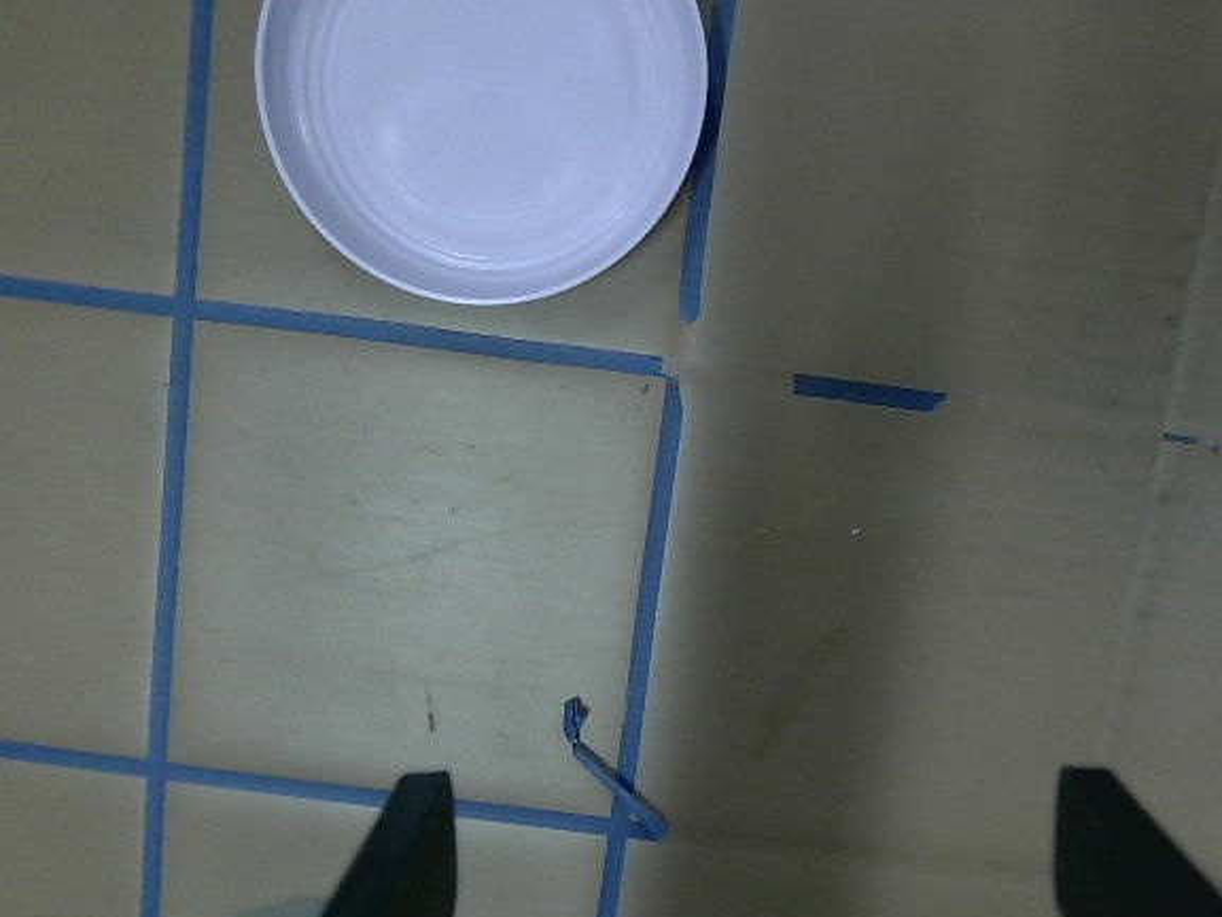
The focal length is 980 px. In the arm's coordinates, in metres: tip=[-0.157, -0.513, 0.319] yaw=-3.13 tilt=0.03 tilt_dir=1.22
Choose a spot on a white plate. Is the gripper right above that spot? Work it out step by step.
White plate: at (482, 100)
Going straight down, the gripper lands at: (717, 455)
Offset right in the image ≈ -0.108 m
Offset up in the image ≈ 0.167 m
Image right, in the arm's axes = (cos(yaw), sin(yaw)) = (cos(-3.13), sin(-3.13)) = (-1.000, -0.012)
Image up, in the arm's axes = (-sin(yaw), cos(yaw)) = (0.012, -1.000)
Move = offset right * image right + offset up * image up = -0.108 * (-1.000, -0.012) + 0.167 * (0.012, -1.000) = (0.110, -0.166) m
Target = tip + move = (-0.157, -0.513) + (0.110, -0.166) = (-0.047, -0.679) m
Distance to move = sqrt(0.110^2 + (-0.166)^2) = 0.199 m
Lined up (within 0.02 m)? 0.199 >= 0.02, so no
